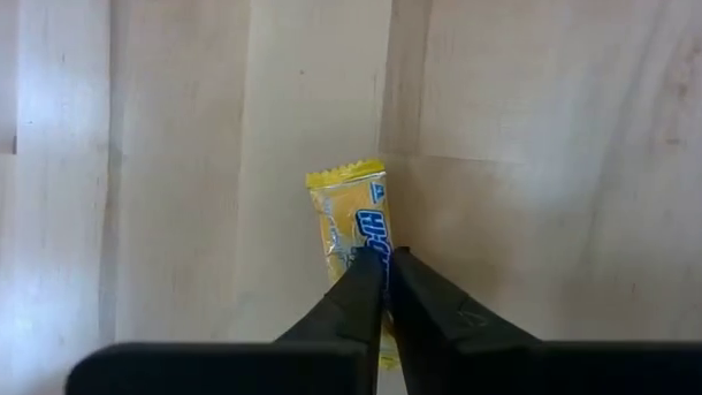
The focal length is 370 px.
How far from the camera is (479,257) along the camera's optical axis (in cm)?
10.7

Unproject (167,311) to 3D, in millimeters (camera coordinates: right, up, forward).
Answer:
(-62, -38, 125)

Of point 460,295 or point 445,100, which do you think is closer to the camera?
point 460,295

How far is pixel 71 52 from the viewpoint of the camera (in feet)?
0.41

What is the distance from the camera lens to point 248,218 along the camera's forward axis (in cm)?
11.8

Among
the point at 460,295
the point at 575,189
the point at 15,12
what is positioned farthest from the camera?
the point at 15,12

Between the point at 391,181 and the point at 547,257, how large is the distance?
49 mm

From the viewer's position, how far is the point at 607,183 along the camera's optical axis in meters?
0.10

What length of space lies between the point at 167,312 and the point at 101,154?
0.06m

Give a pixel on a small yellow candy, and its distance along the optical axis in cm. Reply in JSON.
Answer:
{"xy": [355, 223], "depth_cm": 10.3}

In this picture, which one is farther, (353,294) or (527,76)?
(527,76)

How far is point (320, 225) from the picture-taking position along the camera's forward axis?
0.355 feet

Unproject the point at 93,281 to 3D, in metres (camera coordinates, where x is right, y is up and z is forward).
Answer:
(-0.090, -0.029, 0.129)

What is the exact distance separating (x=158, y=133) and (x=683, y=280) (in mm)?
160

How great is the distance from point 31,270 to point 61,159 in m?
0.04

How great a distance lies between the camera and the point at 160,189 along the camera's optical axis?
0.401 feet

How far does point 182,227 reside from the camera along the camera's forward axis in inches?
4.80

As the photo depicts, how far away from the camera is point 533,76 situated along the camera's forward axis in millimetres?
102
